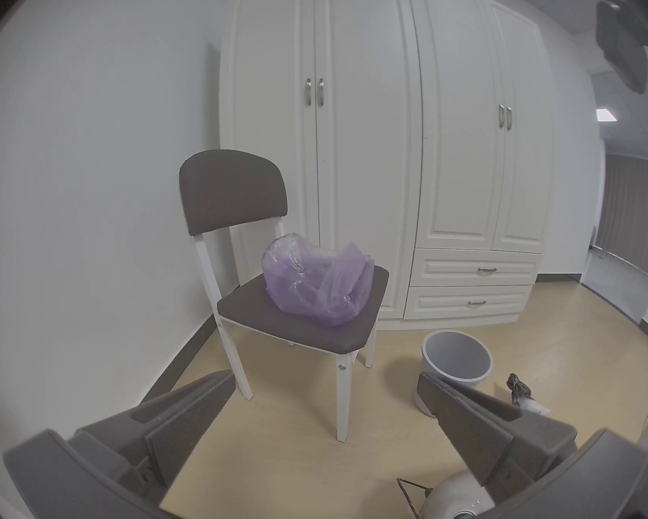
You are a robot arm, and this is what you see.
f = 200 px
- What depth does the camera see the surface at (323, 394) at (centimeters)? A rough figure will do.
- 65cm.
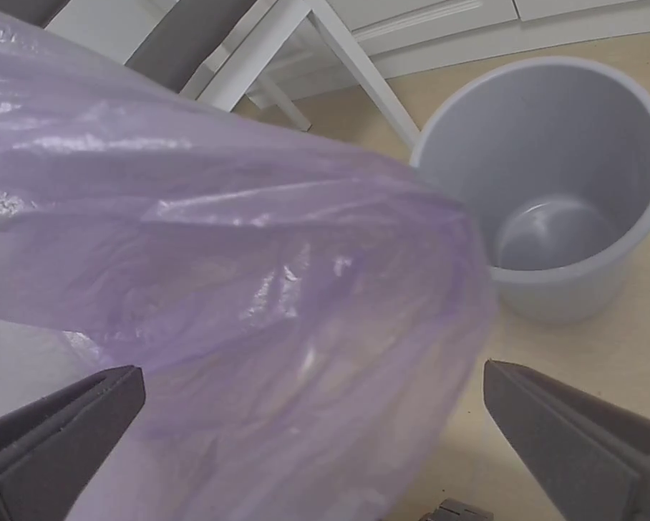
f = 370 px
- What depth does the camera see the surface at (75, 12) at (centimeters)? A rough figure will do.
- 70cm.
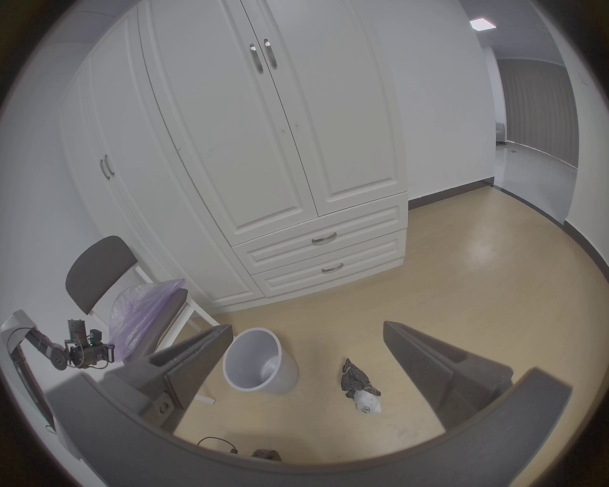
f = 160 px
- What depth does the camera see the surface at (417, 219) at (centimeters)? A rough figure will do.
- 113cm.
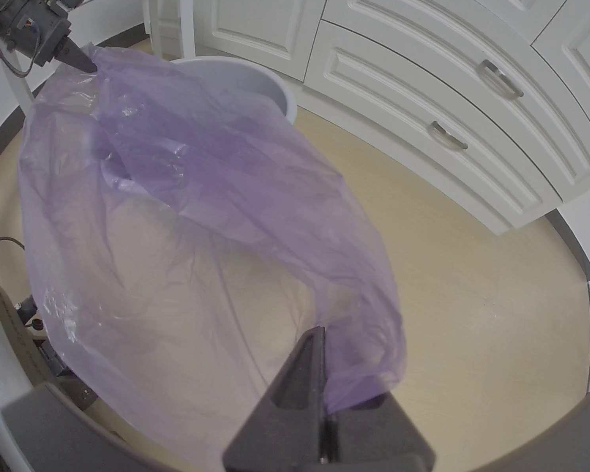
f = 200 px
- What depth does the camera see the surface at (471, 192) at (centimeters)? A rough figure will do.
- 45cm.
